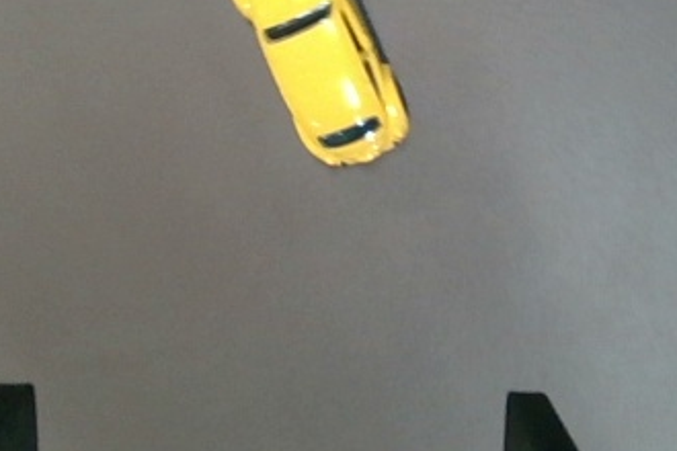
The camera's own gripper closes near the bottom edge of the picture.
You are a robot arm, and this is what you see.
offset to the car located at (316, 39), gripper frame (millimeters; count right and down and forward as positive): +8, -86, +160
